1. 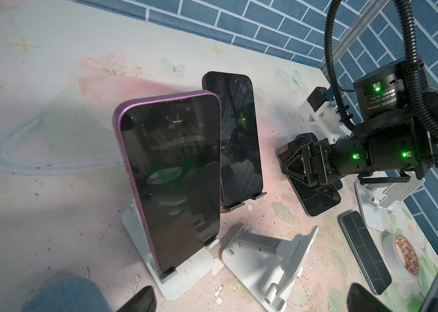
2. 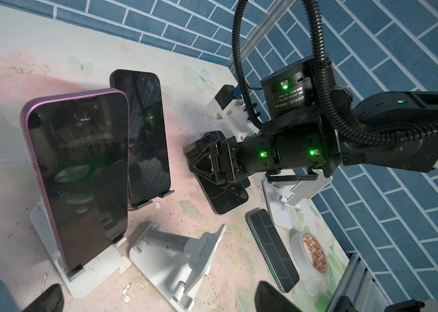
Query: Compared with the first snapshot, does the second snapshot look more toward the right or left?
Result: right
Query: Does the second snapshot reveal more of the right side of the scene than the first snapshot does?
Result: yes
